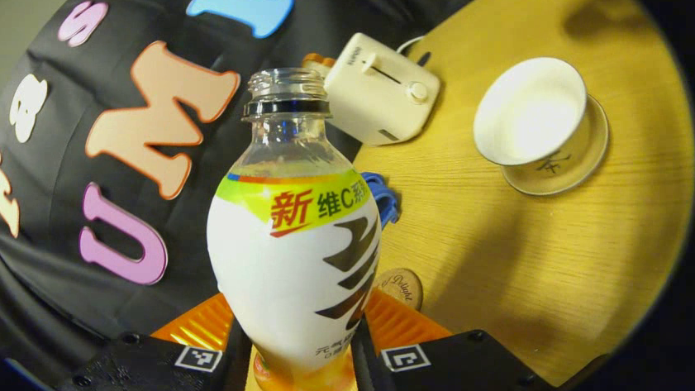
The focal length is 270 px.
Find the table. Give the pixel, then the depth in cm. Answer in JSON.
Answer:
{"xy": [517, 266], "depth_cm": 14.9}

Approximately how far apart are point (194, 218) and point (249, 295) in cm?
56.5

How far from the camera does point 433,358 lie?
6.9 centimetres

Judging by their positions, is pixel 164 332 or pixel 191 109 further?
pixel 191 109

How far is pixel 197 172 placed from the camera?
527mm

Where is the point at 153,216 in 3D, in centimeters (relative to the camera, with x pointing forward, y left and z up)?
(49.6, 44.8, -6.7)

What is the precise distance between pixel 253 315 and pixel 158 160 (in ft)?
1.886

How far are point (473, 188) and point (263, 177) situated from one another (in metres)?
0.220

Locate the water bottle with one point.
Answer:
(294, 258)

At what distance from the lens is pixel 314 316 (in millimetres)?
79

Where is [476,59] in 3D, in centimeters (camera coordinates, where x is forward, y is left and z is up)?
(33.0, -21.4, 23.2)

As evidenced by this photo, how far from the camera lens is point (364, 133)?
434 mm

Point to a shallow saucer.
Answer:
(583, 168)

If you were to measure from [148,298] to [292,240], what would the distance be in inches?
29.22

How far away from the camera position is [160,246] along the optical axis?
1.675 ft

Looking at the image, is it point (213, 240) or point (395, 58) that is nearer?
point (213, 240)

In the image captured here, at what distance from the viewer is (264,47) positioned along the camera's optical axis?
52.7cm

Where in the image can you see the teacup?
(532,113)

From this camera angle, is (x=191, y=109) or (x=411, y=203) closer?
(x=411, y=203)

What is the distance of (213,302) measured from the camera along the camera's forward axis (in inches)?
4.12

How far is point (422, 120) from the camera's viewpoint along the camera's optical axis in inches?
13.43
